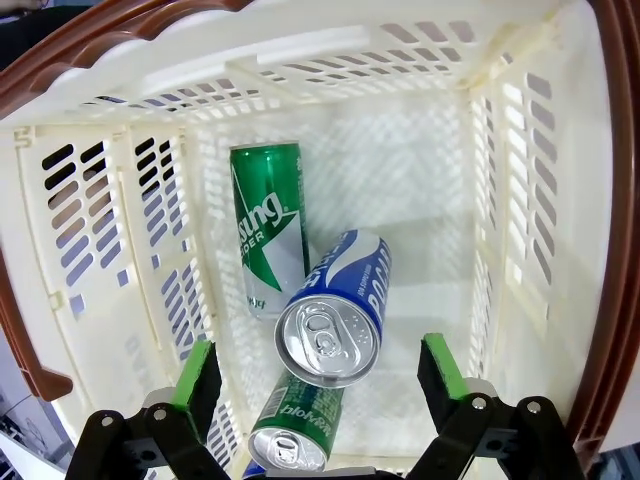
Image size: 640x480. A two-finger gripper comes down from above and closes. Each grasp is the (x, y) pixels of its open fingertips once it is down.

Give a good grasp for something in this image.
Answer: [[275, 290], [399, 336]]

